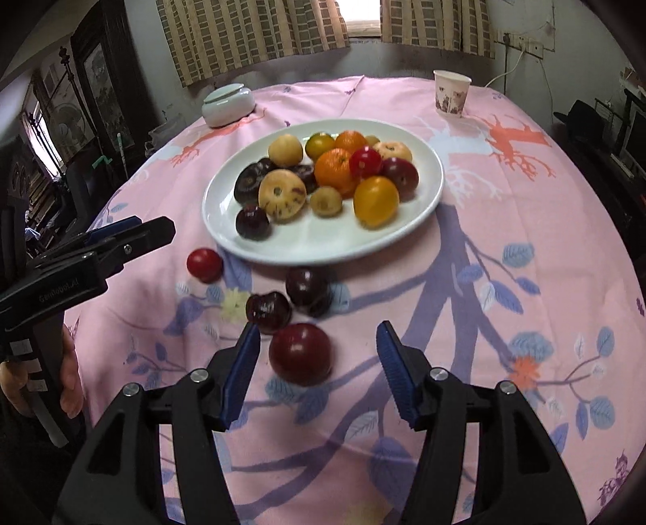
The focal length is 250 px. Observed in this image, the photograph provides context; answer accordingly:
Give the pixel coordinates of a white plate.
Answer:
(424, 202)

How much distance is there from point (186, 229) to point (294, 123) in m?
0.276

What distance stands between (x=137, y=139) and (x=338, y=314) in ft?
5.907

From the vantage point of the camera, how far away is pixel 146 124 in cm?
116.8

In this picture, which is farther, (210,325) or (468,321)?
(210,325)

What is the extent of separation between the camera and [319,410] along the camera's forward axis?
0.450ft

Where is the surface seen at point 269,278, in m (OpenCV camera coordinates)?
(-0.042, 0.012, 0.207)

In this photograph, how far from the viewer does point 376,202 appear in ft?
0.625

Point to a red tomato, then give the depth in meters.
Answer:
(205, 263), 0.201 meters

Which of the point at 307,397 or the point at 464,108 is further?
the point at 464,108

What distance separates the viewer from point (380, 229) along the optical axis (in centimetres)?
20.8

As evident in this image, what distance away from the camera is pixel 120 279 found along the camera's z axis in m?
0.242

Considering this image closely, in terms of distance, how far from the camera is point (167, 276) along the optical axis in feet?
0.751

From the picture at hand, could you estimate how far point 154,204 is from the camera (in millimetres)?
333

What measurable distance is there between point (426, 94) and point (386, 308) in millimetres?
530

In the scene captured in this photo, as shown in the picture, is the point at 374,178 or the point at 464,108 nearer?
the point at 374,178

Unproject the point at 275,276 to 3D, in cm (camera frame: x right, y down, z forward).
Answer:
(-3.7, 1.0, 20.7)

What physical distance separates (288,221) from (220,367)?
175 mm

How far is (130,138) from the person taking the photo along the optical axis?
1.122 m
